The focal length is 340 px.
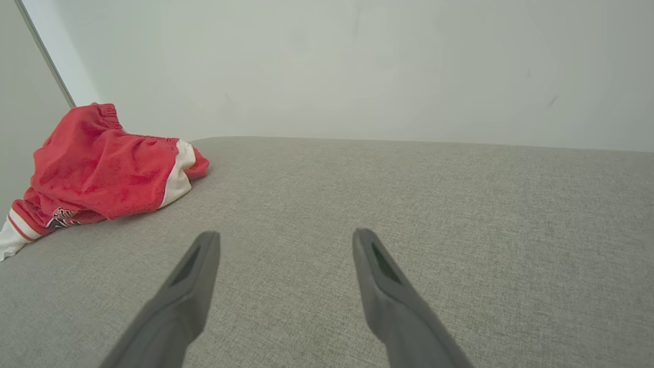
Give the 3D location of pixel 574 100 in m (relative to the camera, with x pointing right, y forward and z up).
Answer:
(0.334, 0.483, 0.111)

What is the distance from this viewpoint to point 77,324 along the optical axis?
9.13 inches

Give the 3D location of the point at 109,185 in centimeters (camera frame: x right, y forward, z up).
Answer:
(-23.5, 34.2, 0.0)

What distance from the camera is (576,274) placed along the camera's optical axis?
19.2cm

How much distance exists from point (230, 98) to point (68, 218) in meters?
0.494

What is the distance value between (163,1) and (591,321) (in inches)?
35.32

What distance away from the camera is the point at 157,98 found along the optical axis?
910 mm

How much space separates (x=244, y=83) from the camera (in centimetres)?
74.4

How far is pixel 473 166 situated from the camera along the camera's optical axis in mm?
329

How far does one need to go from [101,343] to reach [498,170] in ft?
1.174

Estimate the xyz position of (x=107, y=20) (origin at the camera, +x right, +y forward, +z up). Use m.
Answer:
(-0.571, 0.867, 0.428)

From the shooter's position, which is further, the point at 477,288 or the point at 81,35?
the point at 81,35

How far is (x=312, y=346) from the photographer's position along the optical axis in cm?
17.9

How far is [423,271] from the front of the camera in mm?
212

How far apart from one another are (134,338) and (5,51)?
1207 millimetres

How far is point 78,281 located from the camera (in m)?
0.277

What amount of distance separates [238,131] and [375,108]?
35.8 centimetres

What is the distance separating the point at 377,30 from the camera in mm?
570

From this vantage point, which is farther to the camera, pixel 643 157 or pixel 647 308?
pixel 643 157

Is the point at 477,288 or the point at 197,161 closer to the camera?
the point at 477,288

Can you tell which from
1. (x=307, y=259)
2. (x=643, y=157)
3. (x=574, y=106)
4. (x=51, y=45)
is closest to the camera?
(x=307, y=259)

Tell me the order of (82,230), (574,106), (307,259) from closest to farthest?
(307,259) < (82,230) < (574,106)

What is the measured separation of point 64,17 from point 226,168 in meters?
0.954
